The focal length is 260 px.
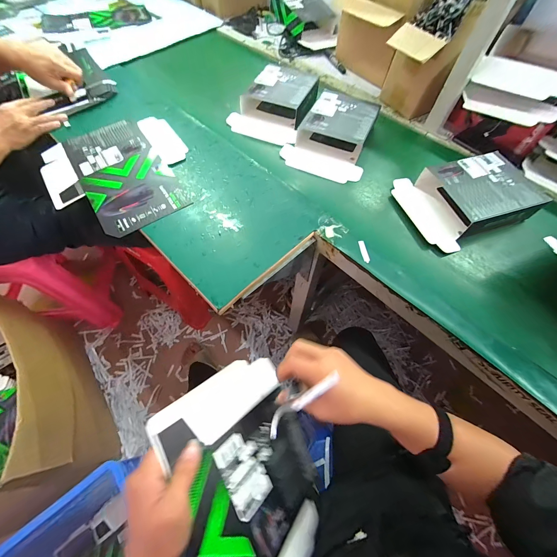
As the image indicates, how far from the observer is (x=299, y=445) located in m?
0.432

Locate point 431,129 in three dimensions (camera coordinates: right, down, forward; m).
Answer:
(0.407, -0.397, 0.680)

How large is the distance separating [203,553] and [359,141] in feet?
2.441

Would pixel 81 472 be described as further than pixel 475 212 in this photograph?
Yes

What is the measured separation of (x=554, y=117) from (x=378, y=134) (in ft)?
1.155

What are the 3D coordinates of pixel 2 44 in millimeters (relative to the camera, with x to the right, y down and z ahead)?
(-667, -567, 619)

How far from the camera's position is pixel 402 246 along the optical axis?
503mm

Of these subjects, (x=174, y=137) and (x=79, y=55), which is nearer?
(x=174, y=137)

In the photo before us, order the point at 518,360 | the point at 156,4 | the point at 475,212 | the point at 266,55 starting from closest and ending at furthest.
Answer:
the point at 518,360
the point at 475,212
the point at 266,55
the point at 156,4

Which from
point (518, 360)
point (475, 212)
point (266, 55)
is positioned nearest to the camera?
point (518, 360)

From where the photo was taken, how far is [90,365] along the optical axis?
1099 millimetres

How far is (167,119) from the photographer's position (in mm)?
689

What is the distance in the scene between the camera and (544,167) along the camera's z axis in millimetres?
630

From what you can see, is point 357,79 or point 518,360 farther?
point 357,79

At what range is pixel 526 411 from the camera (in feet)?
1.344

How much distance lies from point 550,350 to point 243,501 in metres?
0.536

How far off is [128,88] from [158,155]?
13.74 inches

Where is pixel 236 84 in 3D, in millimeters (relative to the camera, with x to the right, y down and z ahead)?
(-134, -611, 807)

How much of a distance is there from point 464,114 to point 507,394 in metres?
0.703

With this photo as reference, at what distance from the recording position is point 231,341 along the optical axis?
3.908ft

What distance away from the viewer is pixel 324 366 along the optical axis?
333 millimetres

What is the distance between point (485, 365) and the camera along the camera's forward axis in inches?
16.20

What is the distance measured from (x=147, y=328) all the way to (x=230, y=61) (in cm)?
112.3
